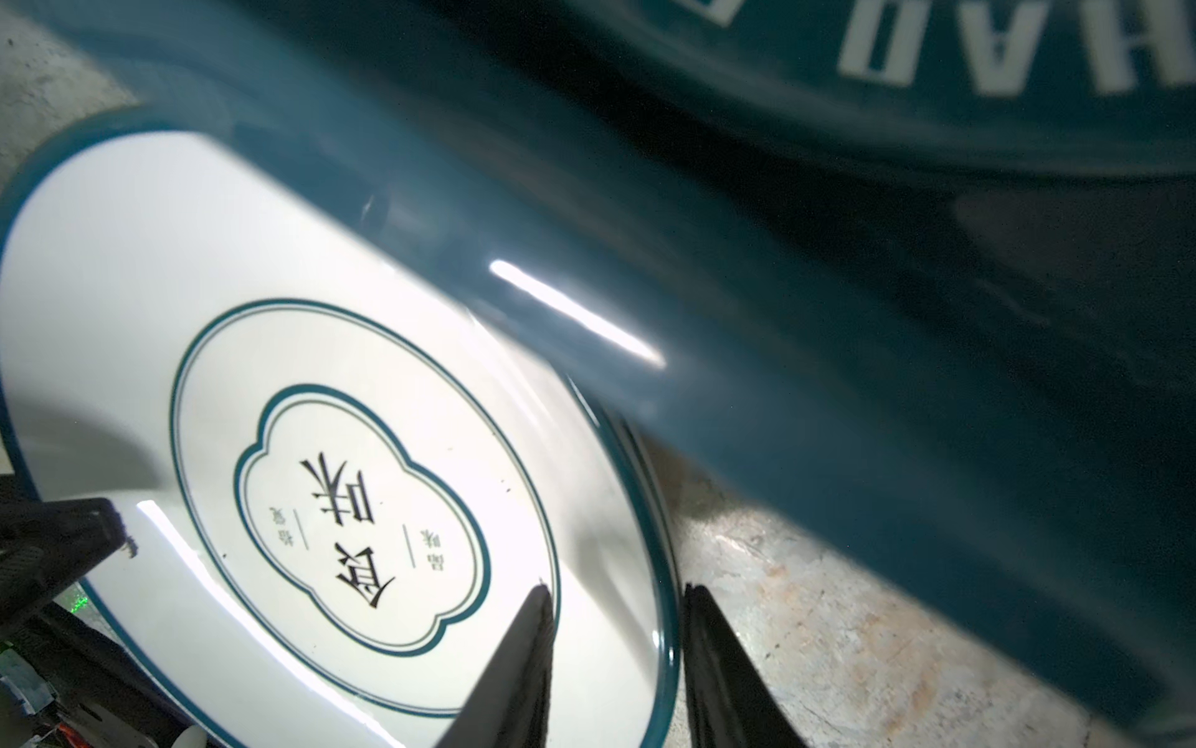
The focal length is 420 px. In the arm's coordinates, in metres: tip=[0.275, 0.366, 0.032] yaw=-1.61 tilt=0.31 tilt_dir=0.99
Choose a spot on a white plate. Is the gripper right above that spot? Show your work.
White plate: pixel (351, 469)
Where the gripper would land: (620, 575)
Gap right in the picture ≈ -0.077 m
Gap up in the picture ≈ 0.016 m
Picture right, in the arm's axes = (cos(yaw), sin(yaw)) = (cos(-1.61), sin(-1.61)) = (-0.039, -0.999)
Picture up, in the arm's axes = (-sin(yaw), cos(yaw)) = (0.999, -0.039)
Move = gap right * picture right + gap up * picture up = -0.077 * (-0.039, -0.999) + 0.016 * (0.999, -0.039) = (0.019, 0.076) m
Target = tip + move = (0.275, 0.366) + (0.019, 0.076) = (0.294, 0.442) m
Distance to move = sqrt(0.019^2 + 0.076^2) = 0.078 m
Lined up (within 0.02 m)? 0.078 >= 0.02, so no
